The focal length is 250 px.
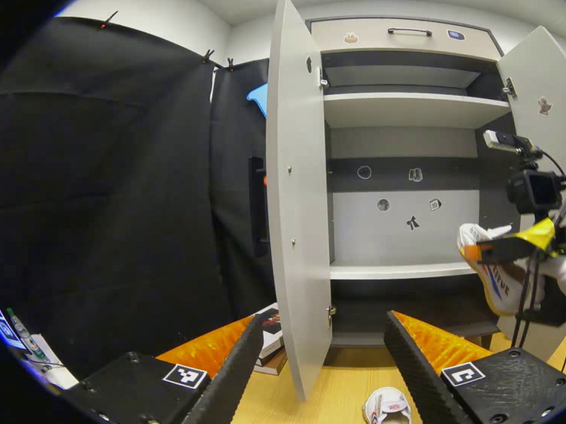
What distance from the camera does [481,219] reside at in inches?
22.39

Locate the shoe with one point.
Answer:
(498, 279)

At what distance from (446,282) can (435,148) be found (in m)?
0.496

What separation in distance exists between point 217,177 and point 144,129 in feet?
1.358

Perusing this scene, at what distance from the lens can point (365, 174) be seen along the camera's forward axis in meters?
0.708

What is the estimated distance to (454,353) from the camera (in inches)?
2.82

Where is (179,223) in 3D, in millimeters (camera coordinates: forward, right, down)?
(894, -411, 51)

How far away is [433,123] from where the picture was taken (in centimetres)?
57.0

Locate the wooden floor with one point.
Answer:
(316, 415)

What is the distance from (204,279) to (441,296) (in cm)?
89.9

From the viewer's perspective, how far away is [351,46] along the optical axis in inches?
16.62

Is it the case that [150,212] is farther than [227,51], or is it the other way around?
[227,51]

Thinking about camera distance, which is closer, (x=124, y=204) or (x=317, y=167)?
(x=317, y=167)

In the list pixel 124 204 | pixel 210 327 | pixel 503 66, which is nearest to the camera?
pixel 503 66

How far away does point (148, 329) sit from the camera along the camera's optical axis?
0.705 m

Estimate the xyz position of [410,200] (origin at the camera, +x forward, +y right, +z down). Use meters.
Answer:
(0.672, 0.390, -0.042)

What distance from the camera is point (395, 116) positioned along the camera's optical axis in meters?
0.541

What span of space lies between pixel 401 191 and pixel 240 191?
0.655 metres

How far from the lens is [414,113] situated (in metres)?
0.501
